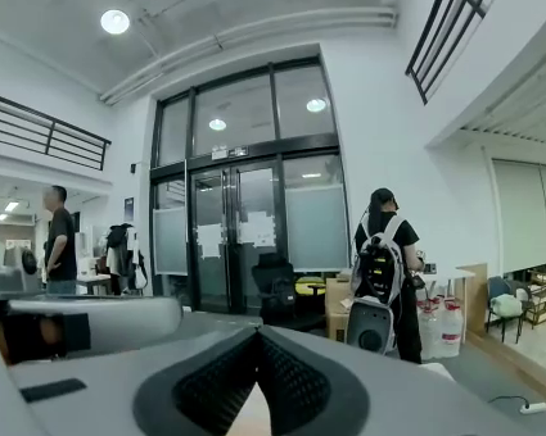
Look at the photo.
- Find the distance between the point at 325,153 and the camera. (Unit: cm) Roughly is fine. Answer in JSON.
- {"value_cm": 282}
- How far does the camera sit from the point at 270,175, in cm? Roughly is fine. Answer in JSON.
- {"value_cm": 298}
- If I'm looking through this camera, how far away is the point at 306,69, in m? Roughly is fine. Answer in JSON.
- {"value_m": 3.02}
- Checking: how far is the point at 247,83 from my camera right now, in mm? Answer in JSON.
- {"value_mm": 3259}
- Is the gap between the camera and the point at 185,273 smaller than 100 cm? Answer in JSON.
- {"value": false}
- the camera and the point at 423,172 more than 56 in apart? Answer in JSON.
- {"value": true}
